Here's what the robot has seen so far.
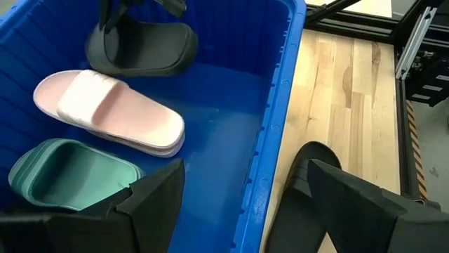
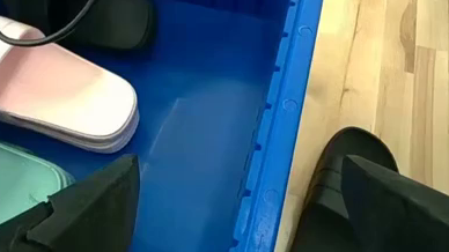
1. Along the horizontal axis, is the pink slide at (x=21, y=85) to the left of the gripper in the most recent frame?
yes
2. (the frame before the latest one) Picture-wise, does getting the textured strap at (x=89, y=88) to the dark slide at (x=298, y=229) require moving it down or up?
down
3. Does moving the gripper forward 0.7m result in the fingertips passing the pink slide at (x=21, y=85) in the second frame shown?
yes
